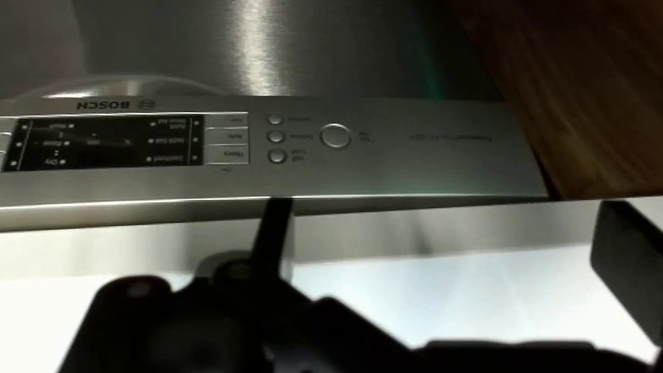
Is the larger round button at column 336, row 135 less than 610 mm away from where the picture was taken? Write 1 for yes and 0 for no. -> 1
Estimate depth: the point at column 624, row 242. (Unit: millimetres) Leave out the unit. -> 144
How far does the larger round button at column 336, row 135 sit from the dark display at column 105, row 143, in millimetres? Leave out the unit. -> 152
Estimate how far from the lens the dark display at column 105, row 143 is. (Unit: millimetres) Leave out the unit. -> 364
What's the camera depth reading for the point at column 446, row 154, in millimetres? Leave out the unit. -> 386
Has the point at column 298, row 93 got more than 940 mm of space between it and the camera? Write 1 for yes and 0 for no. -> 0
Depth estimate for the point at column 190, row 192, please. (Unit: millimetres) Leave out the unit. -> 345
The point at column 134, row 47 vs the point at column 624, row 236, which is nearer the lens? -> point at column 624, row 236
